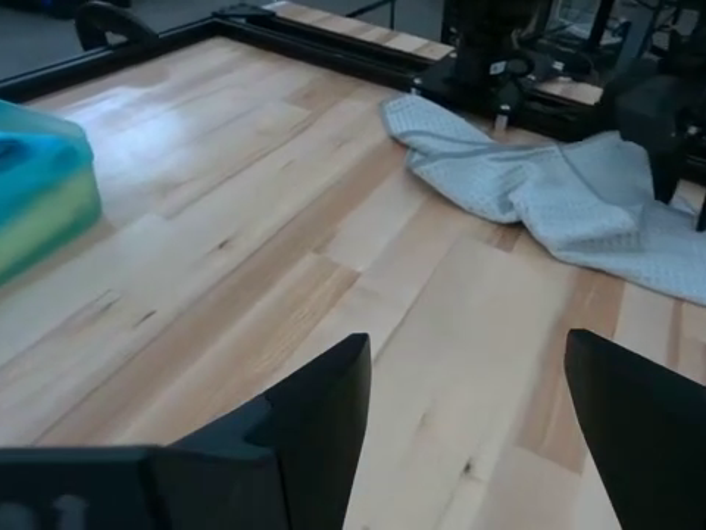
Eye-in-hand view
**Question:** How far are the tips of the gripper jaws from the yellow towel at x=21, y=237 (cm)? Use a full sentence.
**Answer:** The distance separating the yellow towel at x=21, y=237 from the fingertips is 33.5cm.

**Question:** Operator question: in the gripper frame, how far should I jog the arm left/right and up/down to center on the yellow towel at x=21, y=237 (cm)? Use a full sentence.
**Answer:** The alignment correction needed for the yellow towel at x=21, y=237 in the gripper's frame is 27.0cm to the left and 2.9cm down.

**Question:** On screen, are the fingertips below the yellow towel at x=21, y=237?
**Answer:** Yes.

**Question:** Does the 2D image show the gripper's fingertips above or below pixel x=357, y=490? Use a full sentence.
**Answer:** In the 2D image, the gripper's fingertips are above pixel x=357, y=490.

